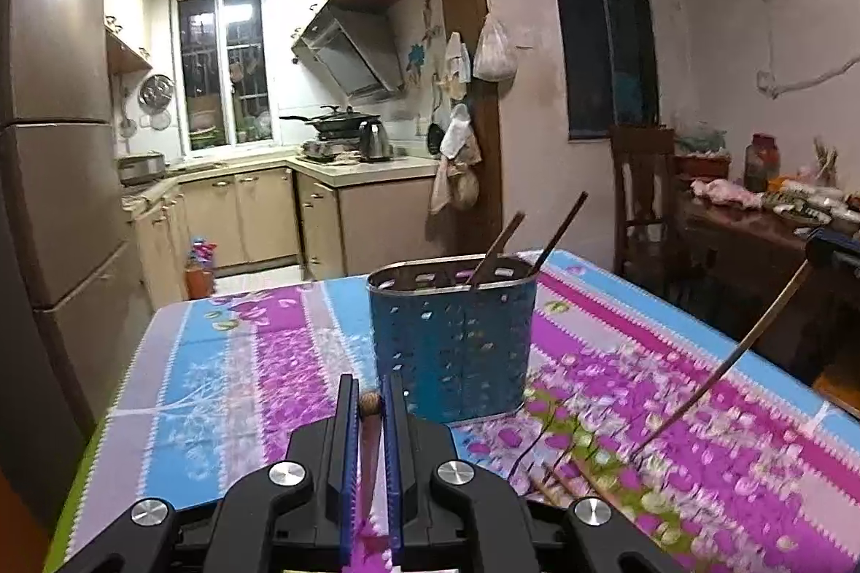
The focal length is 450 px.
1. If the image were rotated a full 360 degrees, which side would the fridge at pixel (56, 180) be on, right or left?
left
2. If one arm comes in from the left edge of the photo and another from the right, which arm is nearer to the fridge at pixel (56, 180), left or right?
left
